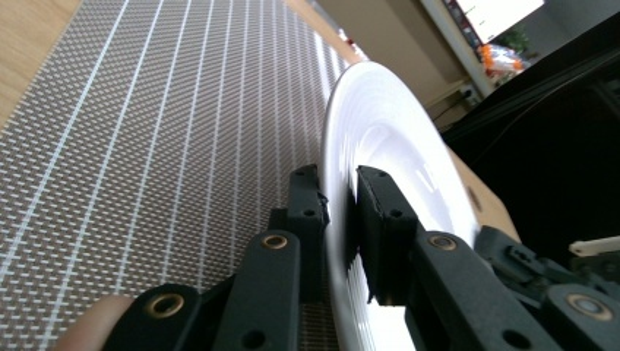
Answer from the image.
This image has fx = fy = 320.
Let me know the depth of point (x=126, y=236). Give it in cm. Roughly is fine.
approx. 10 cm
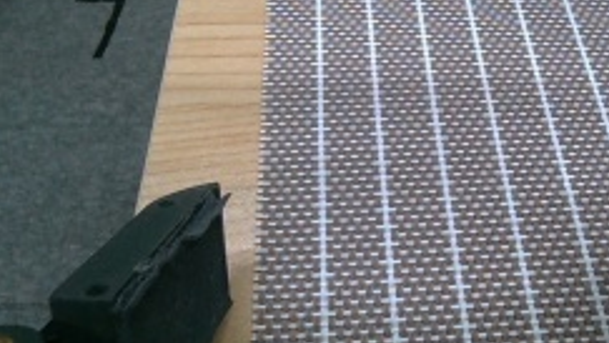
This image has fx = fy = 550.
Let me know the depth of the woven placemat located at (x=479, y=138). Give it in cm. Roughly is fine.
approx. 12 cm
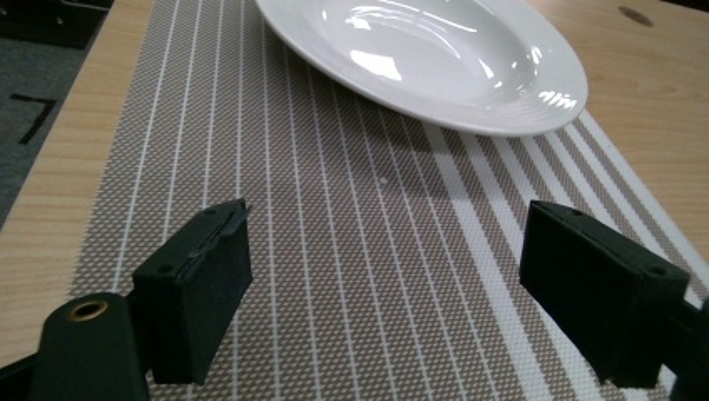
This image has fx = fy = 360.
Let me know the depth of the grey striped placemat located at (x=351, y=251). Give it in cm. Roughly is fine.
approx. 15 cm
